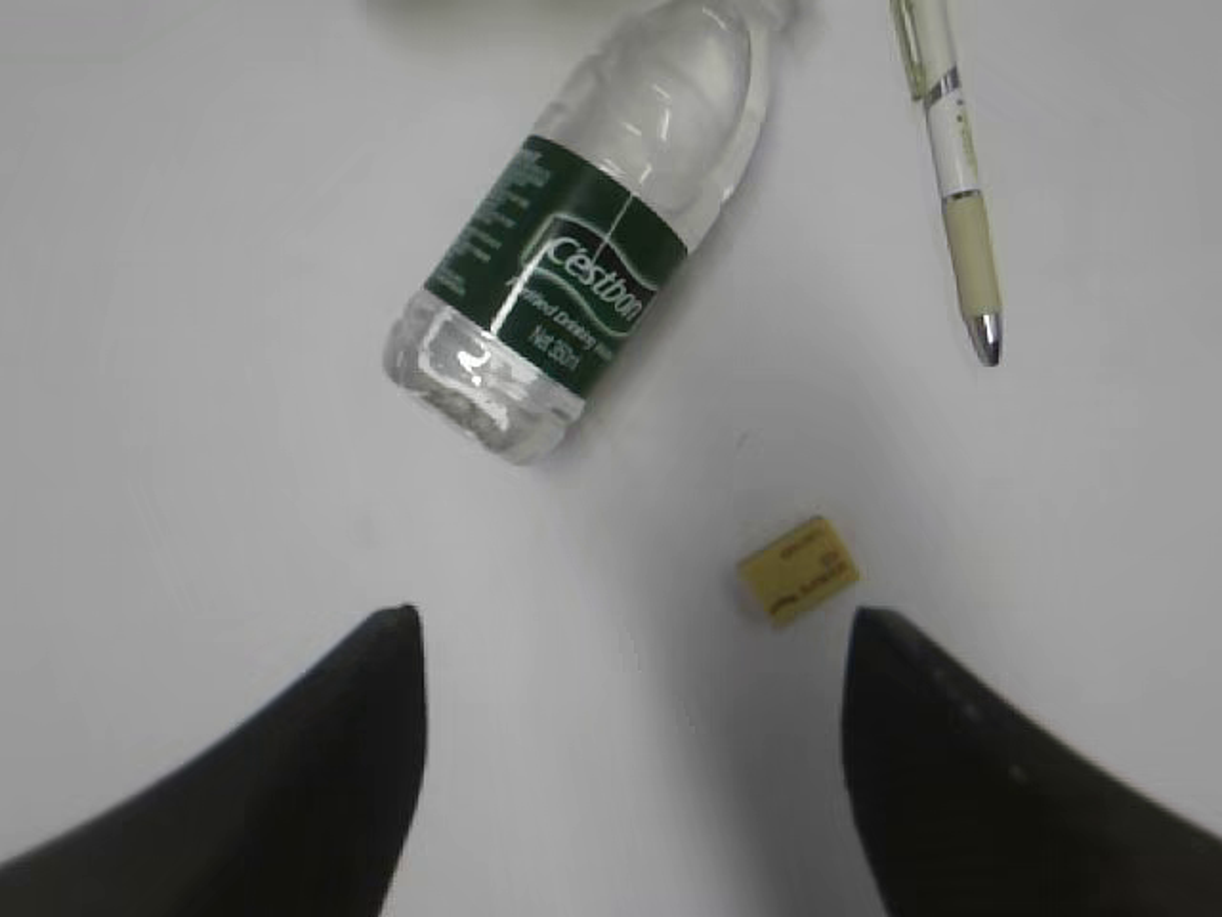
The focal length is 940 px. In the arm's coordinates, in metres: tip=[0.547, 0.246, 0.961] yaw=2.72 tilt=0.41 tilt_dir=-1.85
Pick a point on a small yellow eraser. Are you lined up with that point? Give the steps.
Small yellow eraser: at (804, 568)
Going straight down, the gripper lands at: (656, 557)
Offset right in the picture ≈ 0.047 m
Offset up in the picture ≈ -0.001 m
Picture right, in the arm's axes = (cos(yaw), sin(yaw)) = (cos(2.72), sin(2.72)) = (-0.912, 0.409)
Picture up, in the arm's axes = (-sin(yaw), cos(yaw)) = (-0.409, -0.912)
Move = offset right * picture right + offset up * picture up = 0.047 * (-0.912, 0.409) + (-0.001) * (-0.409, -0.912) = (-0.042, 0.020) m
Target = tip + move = (0.547, 0.246) + (-0.042, 0.020) = (0.505, 0.266) m
Length of the move = sqrt((-0.042)^2 + 0.020^2) = 0.047 m
Lined up (within 0.02 m)? 0.047 >= 0.02, so no
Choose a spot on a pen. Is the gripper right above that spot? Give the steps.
Pen: at (927, 46)
Going straight down, the gripper lands at: (656, 557)
Offset right in the picture ≈ 0.084 m
Offset up in the picture ≈ 0.164 m
Picture right, in the arm's axes = (cos(yaw), sin(yaw)) = (cos(2.72), sin(2.72)) = (-0.912, 0.409)
Picture up, in the arm's axes = (-sin(yaw), cos(yaw)) = (-0.409, -0.912)
Move = offset right * picture right + offset up * picture up = 0.084 * (-0.912, 0.409) + 0.164 * (-0.409, -0.912) = (-0.144, -0.115) m
Target = tip + move = (0.547, 0.246) + (-0.144, -0.115) = (0.403, 0.131) m
Length of the move = sqrt((-0.144)^2 + (-0.115)^2) = 0.184 m
Lined up (within 0.02 m)? 0.184 >= 0.02, so no
